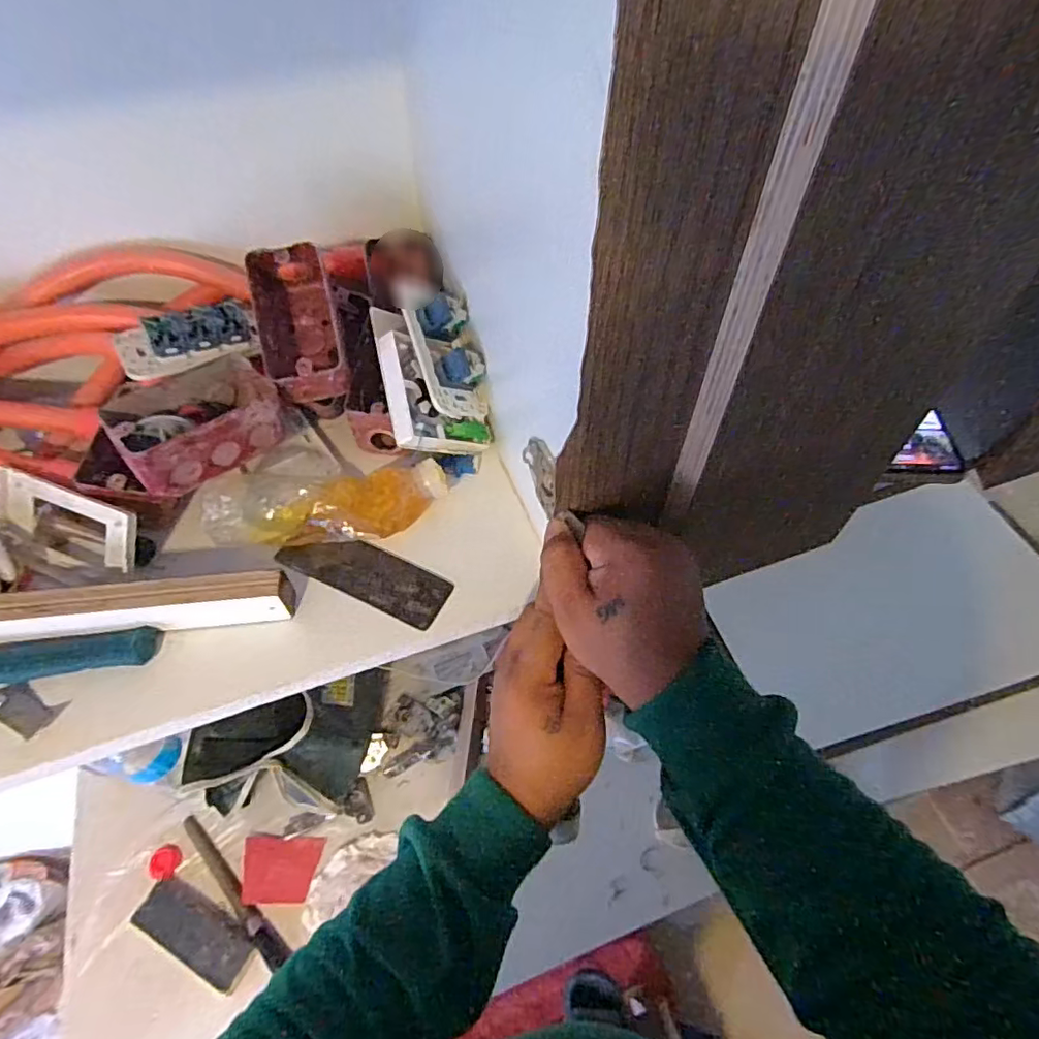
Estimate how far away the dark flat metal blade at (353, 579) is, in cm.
43.4
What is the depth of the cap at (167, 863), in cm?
86.5
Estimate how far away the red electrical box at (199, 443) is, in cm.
42.4
